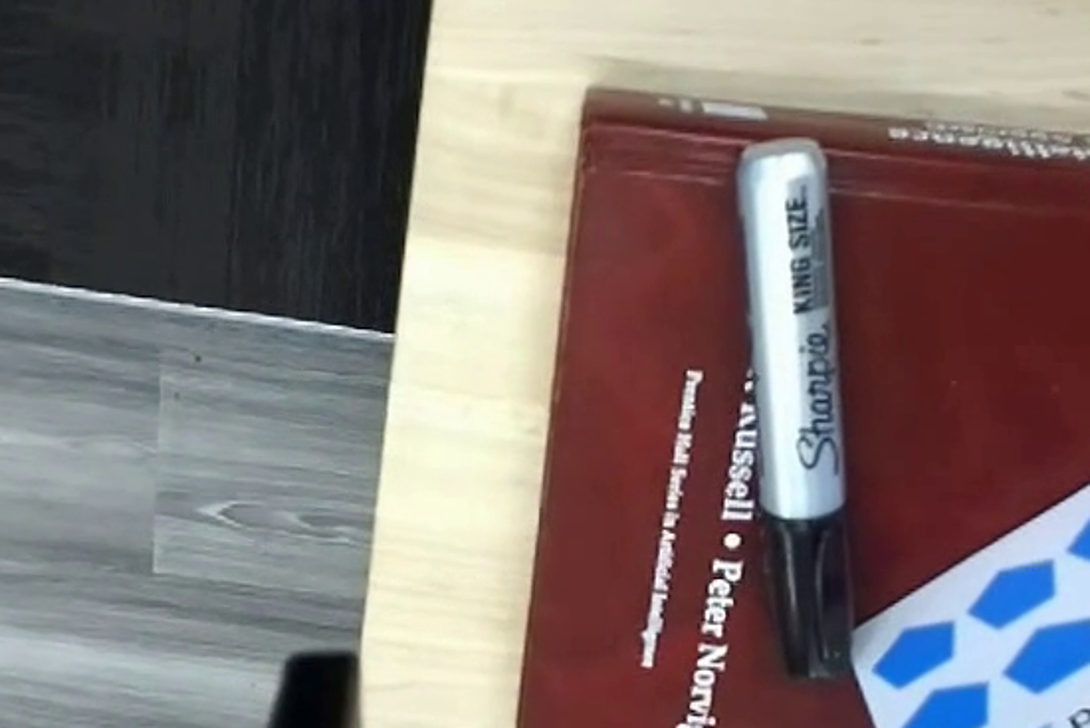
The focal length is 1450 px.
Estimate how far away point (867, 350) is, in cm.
36.5
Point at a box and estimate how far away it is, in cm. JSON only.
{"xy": [1007, 661], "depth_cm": 34.6}
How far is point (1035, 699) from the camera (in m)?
0.328
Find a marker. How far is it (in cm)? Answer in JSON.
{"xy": [779, 165], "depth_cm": 32.7}
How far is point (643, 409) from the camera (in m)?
0.376
